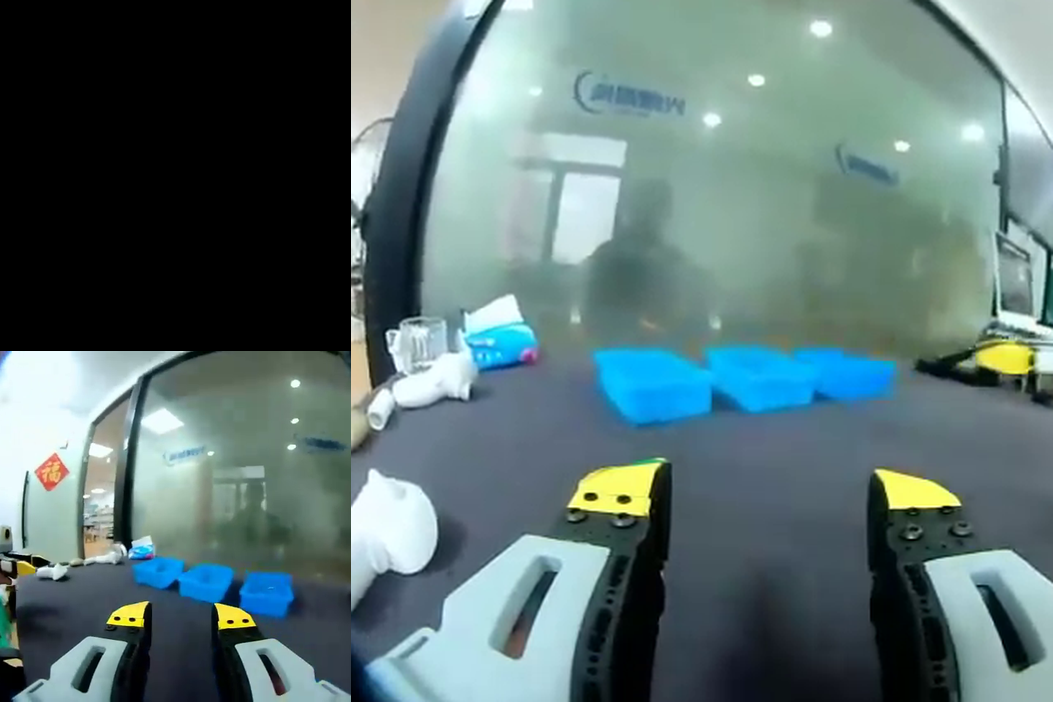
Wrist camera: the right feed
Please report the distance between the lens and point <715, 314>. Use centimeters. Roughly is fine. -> Somewhere near 73 centimeters.
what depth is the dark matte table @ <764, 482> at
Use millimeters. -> Around 318 millimeters.
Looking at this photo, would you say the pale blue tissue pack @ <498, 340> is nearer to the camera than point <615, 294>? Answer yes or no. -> Yes.
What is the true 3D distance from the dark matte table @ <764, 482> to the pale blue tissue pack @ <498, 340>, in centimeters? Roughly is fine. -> Just about 47 centimeters.
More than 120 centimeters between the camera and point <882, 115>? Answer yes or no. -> No.
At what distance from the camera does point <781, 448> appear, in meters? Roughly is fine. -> I'd estimate 0.39 meters.
